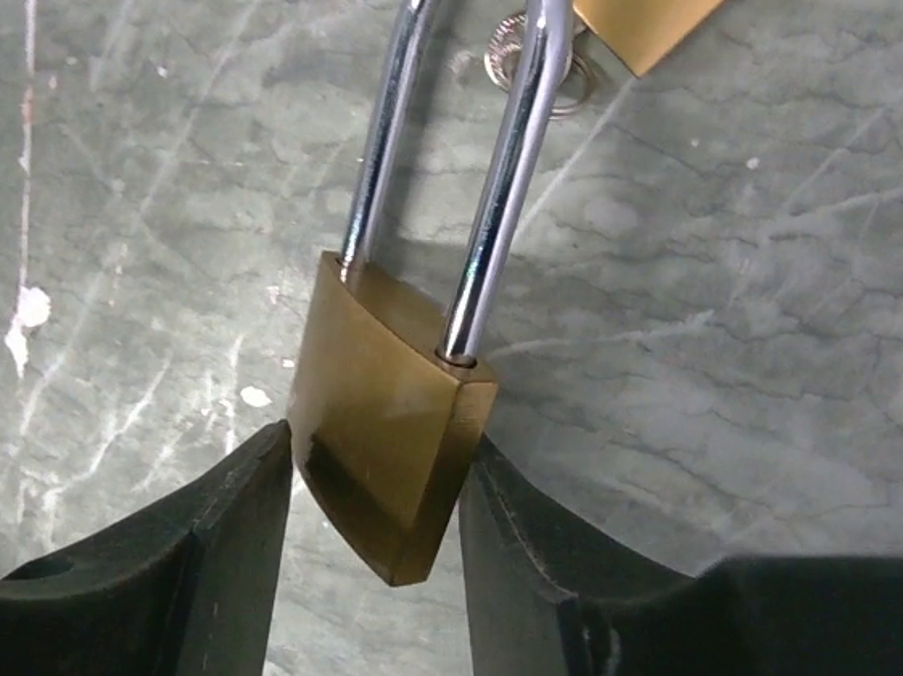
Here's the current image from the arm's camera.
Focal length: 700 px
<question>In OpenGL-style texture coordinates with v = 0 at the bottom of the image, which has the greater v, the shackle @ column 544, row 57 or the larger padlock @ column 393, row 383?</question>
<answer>The shackle</answer>
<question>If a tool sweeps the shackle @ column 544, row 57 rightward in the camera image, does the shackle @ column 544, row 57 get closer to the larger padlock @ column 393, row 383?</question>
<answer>No</answer>
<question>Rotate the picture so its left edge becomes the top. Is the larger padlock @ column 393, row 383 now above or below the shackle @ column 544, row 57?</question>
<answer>Above</answer>
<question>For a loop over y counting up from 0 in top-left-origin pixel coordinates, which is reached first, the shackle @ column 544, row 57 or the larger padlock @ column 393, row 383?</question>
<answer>The shackle</answer>
